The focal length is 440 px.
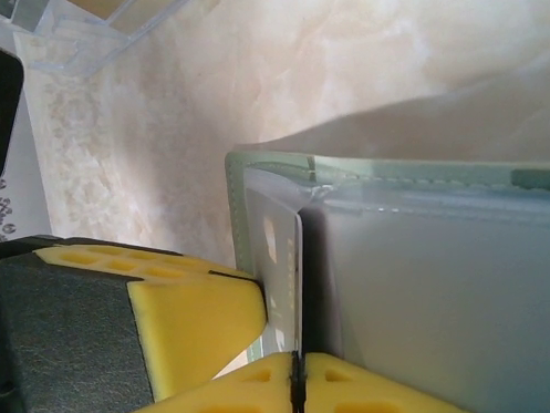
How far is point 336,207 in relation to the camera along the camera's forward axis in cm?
9.3

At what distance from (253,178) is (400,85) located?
58 mm

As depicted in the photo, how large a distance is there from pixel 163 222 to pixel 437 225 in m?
0.163

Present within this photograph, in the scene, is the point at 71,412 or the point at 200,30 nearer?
the point at 71,412

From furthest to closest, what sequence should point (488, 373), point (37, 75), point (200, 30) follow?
point (37, 75)
point (200, 30)
point (488, 373)

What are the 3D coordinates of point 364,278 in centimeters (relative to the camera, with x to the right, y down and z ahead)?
(1.8, 1.4, 8.5)

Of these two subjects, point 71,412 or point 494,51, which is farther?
point 71,412

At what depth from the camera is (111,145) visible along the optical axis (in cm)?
26.3

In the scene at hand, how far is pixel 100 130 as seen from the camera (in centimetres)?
27.8

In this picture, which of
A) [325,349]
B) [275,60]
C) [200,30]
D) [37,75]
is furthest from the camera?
[37,75]

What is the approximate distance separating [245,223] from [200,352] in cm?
4.6

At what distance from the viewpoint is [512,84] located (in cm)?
6.7

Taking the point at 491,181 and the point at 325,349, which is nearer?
the point at 491,181

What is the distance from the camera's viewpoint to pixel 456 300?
0.068 metres

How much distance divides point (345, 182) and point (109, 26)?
0.610 feet

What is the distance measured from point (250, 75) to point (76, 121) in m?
0.245

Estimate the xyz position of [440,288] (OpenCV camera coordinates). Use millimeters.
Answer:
(27, 14, 70)

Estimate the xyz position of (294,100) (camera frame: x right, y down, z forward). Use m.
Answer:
(0.005, -0.028, 0.113)

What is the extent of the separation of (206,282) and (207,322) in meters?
0.010

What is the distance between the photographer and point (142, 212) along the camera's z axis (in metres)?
0.238

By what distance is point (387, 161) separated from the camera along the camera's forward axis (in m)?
0.091

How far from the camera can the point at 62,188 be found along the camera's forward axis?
0.432 meters

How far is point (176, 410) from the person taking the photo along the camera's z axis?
67mm
